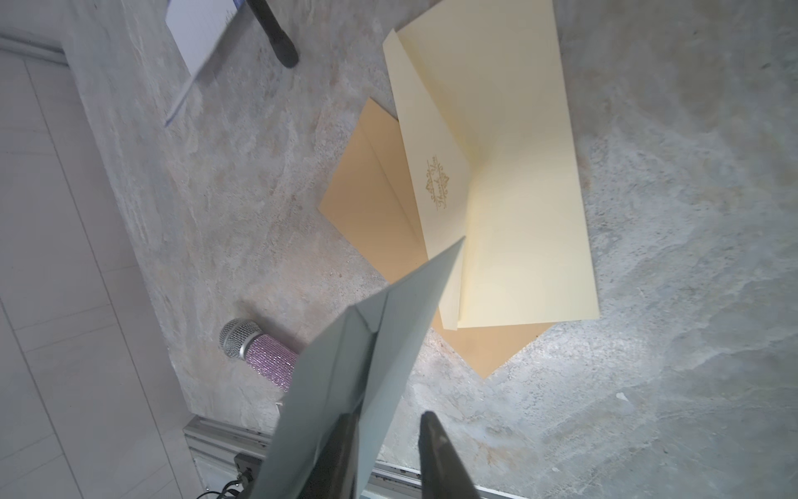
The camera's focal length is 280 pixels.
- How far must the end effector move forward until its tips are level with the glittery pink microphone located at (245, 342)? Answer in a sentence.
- The remaining forward travel before the fingers are even with the glittery pink microphone located at (245, 342) is 21.0 centimetres.
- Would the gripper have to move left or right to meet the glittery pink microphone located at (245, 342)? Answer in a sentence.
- To grasp the glittery pink microphone located at (245, 342), the jaws have to slide left.
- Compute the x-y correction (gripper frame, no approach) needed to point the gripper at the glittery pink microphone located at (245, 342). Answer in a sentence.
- To center the glittery pink microphone located at (245, 342) on the tool axis, the gripper moves 17.9 centimetres left and 15.0 centimetres down.
